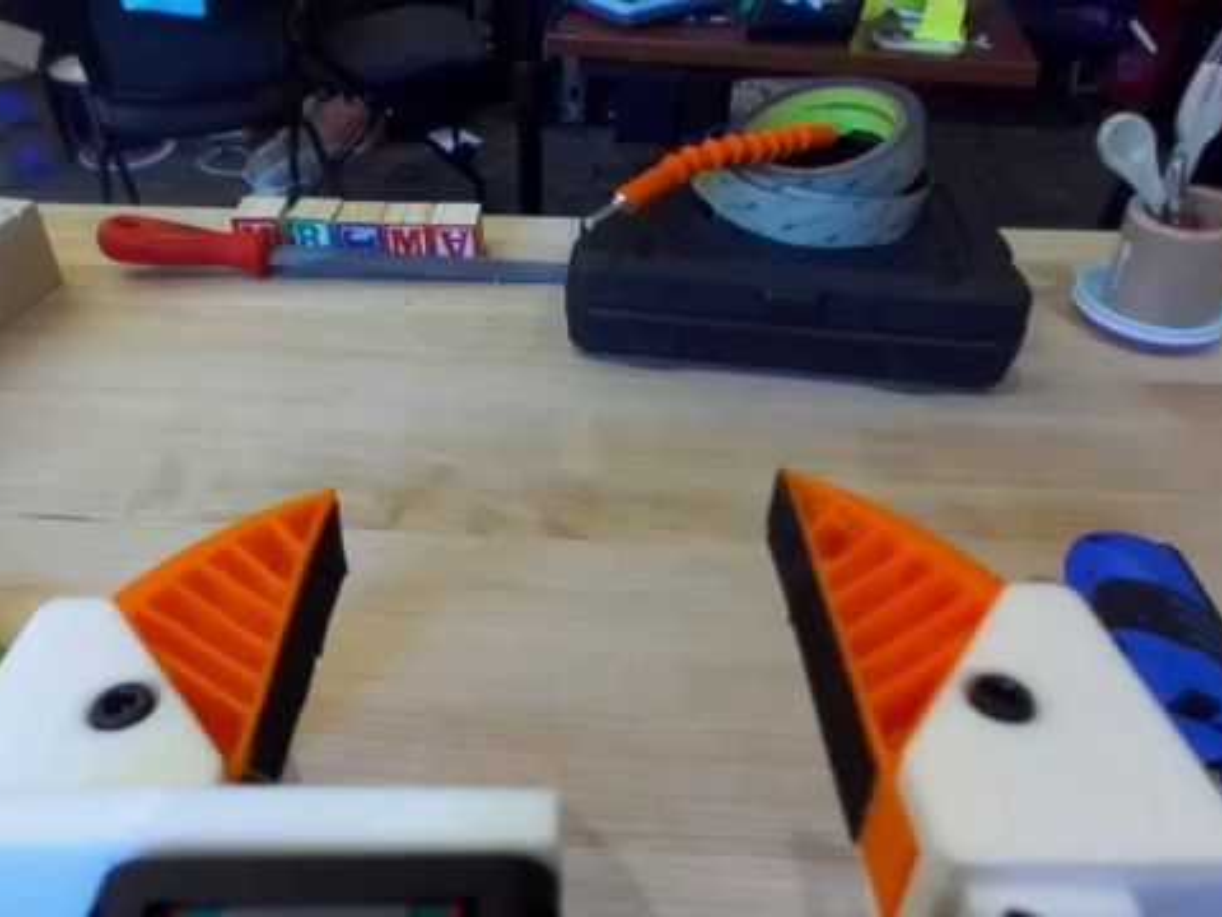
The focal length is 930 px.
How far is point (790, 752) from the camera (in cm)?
32.5
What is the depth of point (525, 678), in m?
0.348
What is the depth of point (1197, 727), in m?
0.288
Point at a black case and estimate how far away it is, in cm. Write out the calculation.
Position in the image: (693, 291)
Edges: (574, 252), (1030, 293)
Span in the image = √((1030 - 574)² + (293 - 252)²) = 458 px
True span ≈ 22.5 cm
Distance = focal length · true span / span in the image = 930 · 22.5 / 458 = 45.7 cm
